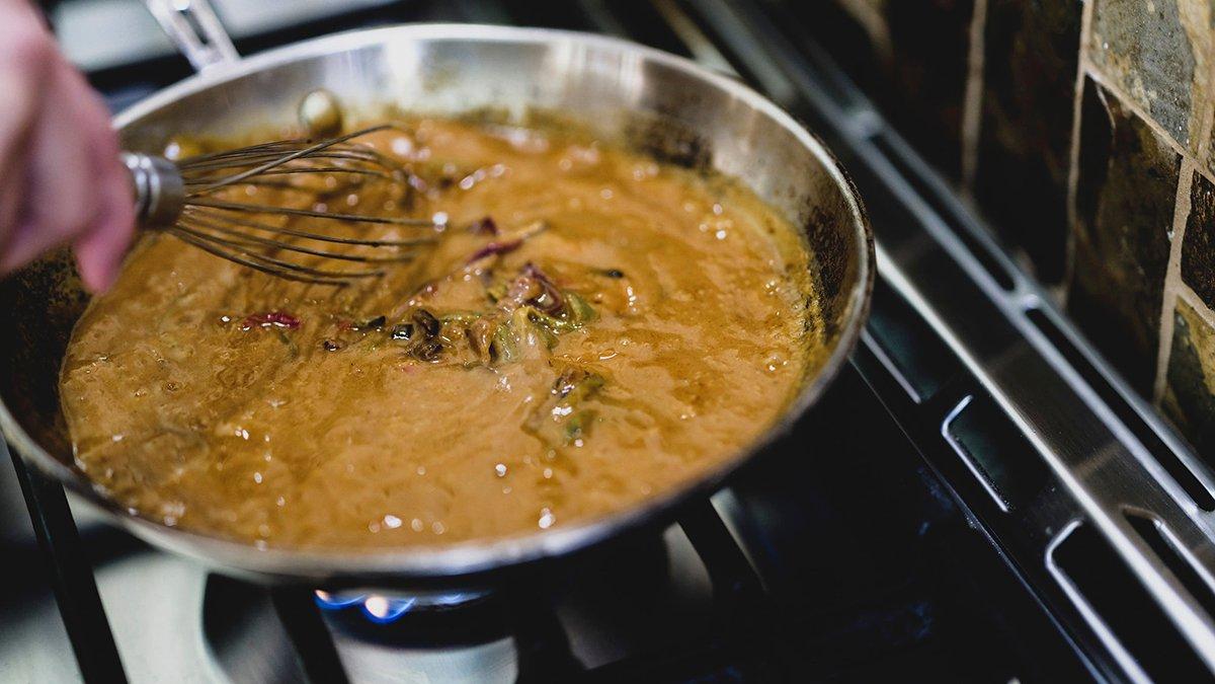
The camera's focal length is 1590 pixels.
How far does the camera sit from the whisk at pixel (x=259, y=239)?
Estimated at 56.2 centimetres.
